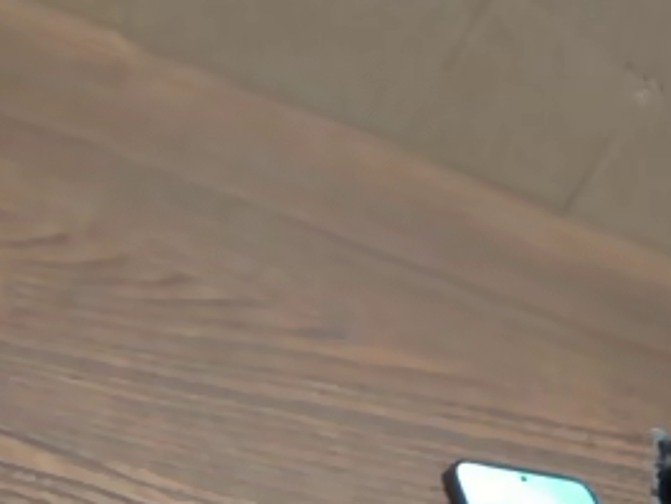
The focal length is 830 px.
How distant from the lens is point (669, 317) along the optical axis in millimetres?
613

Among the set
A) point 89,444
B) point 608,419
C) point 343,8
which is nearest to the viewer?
point 89,444

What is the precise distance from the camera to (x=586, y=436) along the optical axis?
447 millimetres

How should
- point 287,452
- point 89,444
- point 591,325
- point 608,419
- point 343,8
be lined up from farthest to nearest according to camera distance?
point 343,8
point 591,325
point 608,419
point 287,452
point 89,444

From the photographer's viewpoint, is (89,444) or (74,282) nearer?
(89,444)

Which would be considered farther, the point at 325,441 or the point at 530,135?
the point at 530,135

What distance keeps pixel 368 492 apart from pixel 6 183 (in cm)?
22.6

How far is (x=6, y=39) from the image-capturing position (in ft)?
1.674

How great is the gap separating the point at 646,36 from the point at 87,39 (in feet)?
1.349

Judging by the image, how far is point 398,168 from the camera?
61.5 centimetres

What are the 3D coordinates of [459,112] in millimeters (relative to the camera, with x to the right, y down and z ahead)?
(96, -109, 644)

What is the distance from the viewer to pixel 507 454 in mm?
408

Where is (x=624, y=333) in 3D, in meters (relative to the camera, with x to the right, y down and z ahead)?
(0.189, 0.053, 0.562)

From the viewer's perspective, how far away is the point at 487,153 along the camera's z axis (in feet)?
2.179

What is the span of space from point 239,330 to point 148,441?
0.086m

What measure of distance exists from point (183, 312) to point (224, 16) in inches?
11.52

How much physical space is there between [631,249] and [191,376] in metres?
0.454

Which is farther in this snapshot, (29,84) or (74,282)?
(29,84)

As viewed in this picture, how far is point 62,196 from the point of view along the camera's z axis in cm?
41.0

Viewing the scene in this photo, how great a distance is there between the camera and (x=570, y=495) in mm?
389

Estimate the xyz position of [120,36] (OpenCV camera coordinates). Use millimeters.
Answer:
(-159, -159, 588)

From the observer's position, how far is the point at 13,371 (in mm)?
312

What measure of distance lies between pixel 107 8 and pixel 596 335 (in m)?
0.408
